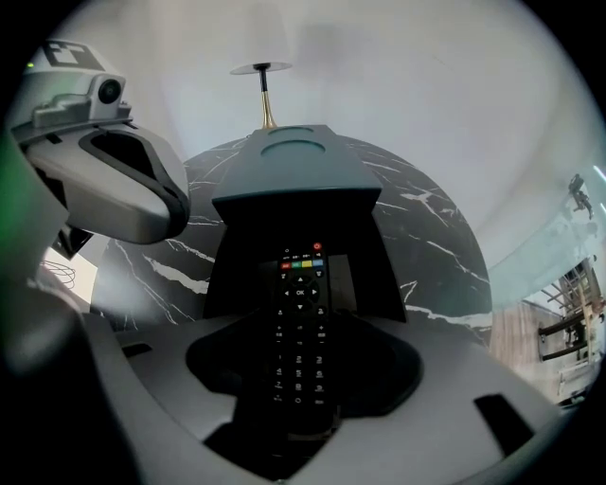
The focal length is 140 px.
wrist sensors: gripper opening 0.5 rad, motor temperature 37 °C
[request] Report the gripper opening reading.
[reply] The gripper opening is 0.5 rad.
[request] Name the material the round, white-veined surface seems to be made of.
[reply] black marble or a marble-look material
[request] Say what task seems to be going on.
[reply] picking up or placing a remote control
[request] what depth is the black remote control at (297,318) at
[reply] About 0.092 m from the camera.
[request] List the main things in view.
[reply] remote control, teal box-like object, lamp, dark marbled round surface, gripper parts
